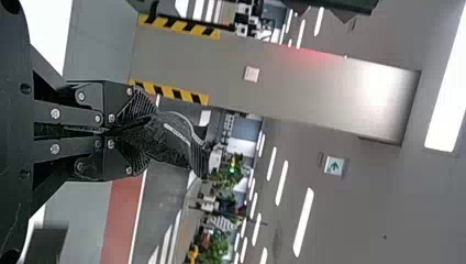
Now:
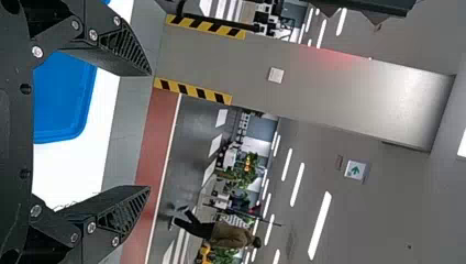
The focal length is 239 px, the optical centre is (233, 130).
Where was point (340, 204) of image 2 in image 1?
[322, 200]
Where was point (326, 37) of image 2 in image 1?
[305, 37]
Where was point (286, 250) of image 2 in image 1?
[273, 249]
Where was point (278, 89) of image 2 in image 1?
[254, 88]
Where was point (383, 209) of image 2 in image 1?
[361, 203]
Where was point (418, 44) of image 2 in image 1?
[388, 42]
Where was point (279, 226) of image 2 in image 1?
[265, 225]
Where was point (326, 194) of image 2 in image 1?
[309, 191]
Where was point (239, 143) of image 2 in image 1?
[224, 144]
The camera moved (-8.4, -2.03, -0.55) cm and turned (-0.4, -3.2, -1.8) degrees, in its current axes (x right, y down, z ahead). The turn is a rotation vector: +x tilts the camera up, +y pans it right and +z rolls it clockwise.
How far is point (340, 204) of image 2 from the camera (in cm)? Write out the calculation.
Same point in image 1: (322, 200)
Lens distortion: small
Corrected for the turn = (322, 200) rotated by (0.4, 3.2, 1.8) degrees = (335, 203)
Shift in x = 335 - 340 = -5 px, too small to triangulate
Depth ≈ 353.1 cm
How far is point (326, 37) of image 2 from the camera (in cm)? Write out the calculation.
Same point in image 1: (305, 37)
Lens distortion: small
Corrected for the turn = (305, 37) rotated by (0.4, 3.2, 1.8) degrees = (323, 36)
Shift in x = 323 - 326 = -3 px, too small to triangulate
Depth ≈ 594.6 cm
